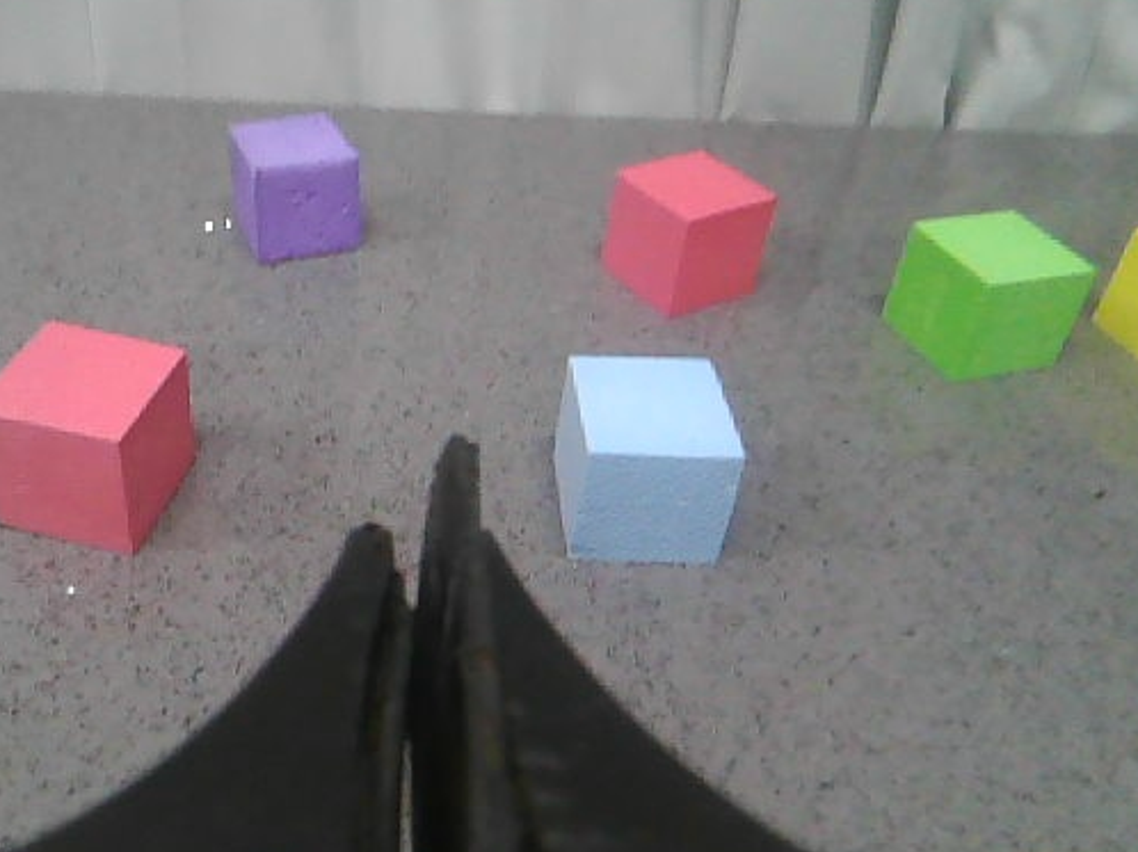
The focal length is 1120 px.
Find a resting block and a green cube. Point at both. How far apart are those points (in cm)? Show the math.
Resting block: at (688, 220), depth ≈ 55.9 cm
Green cube: at (988, 295), depth ≈ 52.7 cm
Gap in the image plane ≈ 13.8 cm
Depth gap = 55.9 - 52.7 = 3.2 cm
Distance = √(gap in the image plane² + depth gap²) = √(13.8² + 3.2²) = 14.2 cm
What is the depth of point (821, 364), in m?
0.566
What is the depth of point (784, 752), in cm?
38.4
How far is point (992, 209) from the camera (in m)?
0.713
